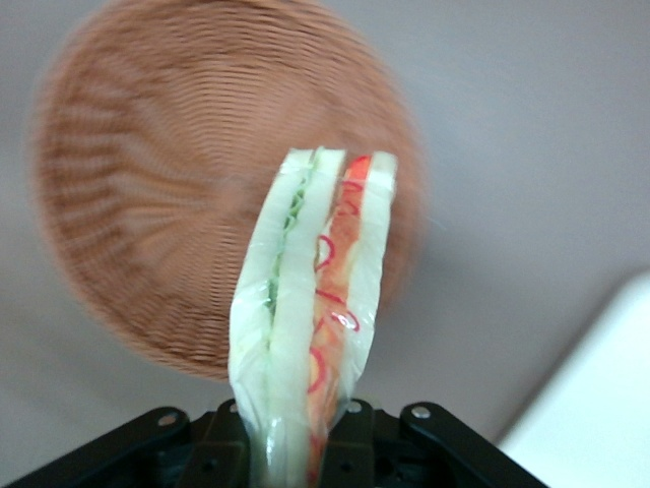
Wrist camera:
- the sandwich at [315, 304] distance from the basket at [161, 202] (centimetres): 26.6
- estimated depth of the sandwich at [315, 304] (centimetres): 12.1
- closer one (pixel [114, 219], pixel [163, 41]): pixel [163, 41]
